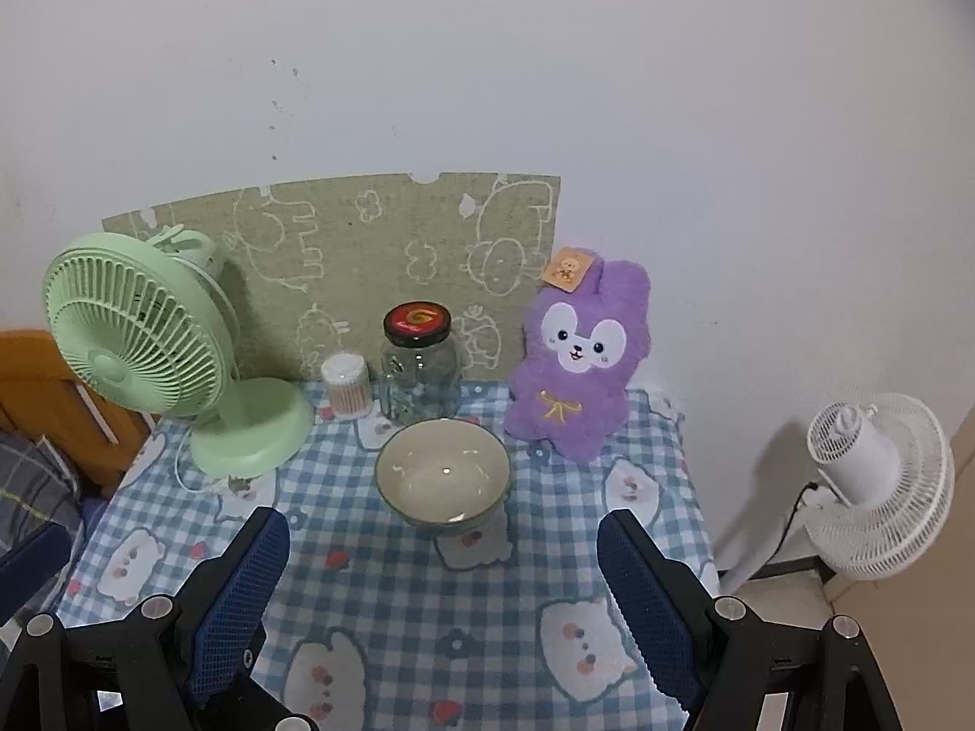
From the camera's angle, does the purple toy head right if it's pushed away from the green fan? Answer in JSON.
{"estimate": "yes"}
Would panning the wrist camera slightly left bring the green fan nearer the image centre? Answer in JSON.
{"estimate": "yes"}
